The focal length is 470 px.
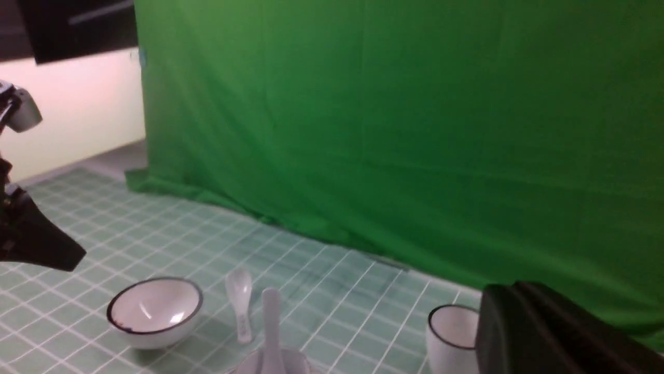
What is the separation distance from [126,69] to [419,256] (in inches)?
39.01

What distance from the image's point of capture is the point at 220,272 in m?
0.737

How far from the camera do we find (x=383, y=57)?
70.2cm

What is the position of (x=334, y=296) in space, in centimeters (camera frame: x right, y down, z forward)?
(-1.1, 14.9, 69.1)

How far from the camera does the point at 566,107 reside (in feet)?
1.995

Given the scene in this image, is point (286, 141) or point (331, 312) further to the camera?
point (286, 141)

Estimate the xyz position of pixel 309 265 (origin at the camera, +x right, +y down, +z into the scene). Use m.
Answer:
(-0.051, 0.113, 0.761)

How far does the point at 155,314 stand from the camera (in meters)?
0.610

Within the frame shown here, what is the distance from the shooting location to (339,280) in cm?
72.8

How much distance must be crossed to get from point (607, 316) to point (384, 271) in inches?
12.53

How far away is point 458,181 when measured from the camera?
2.305 ft

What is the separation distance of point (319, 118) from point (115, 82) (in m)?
0.755

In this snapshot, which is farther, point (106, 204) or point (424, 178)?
point (106, 204)

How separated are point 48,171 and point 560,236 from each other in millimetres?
1051

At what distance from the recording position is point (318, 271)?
0.747 m

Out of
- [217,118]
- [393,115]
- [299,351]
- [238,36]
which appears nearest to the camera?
[299,351]

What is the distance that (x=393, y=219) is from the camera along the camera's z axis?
768 mm

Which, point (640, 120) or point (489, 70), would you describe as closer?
point (640, 120)

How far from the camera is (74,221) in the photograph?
2.831ft

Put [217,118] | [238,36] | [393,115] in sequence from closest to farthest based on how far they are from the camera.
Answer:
[393,115]
[238,36]
[217,118]

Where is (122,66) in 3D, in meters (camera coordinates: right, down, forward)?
(-0.593, -0.349, 1.281)

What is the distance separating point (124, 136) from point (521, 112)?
103.7 cm

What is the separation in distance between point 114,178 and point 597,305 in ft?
3.148
